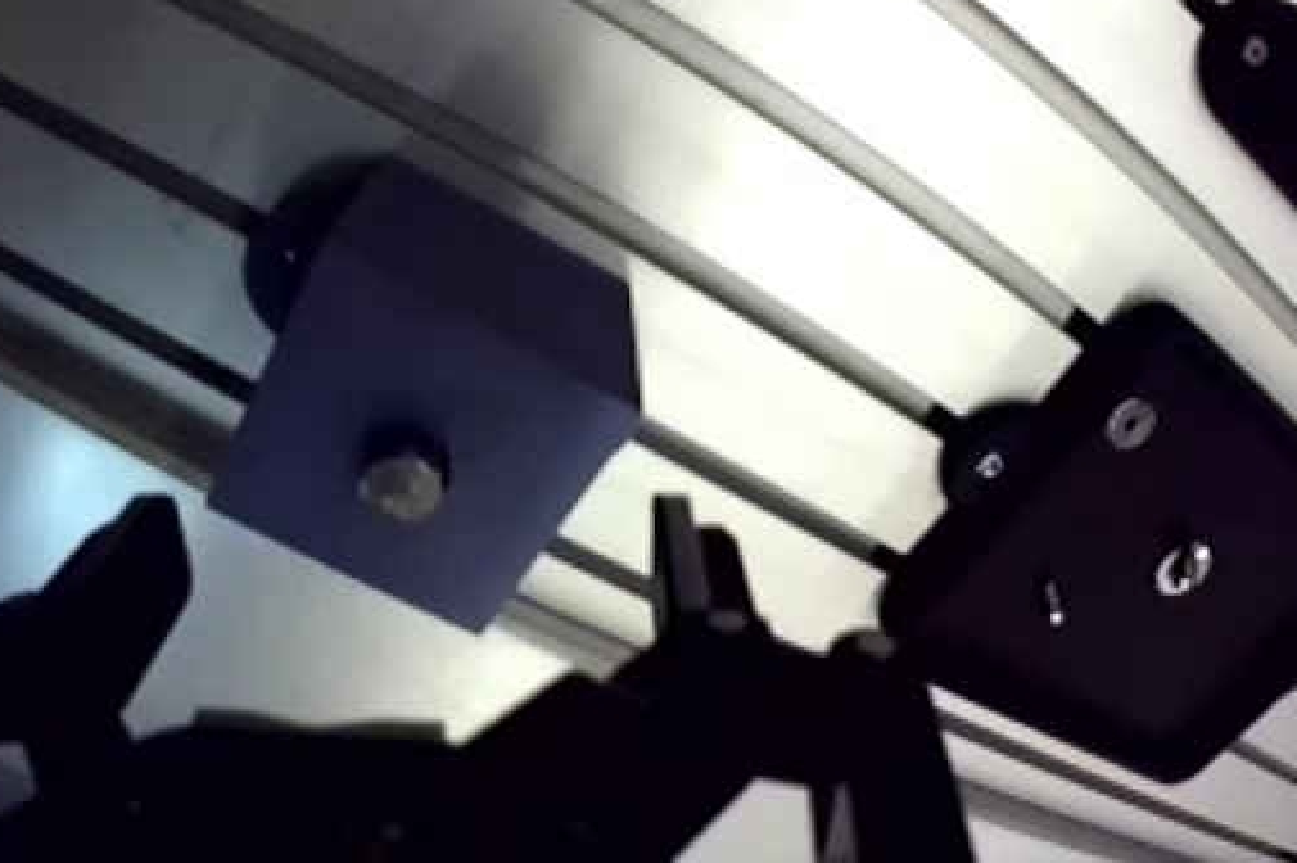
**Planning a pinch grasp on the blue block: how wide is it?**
7.3 cm.

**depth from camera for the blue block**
19.8 cm.

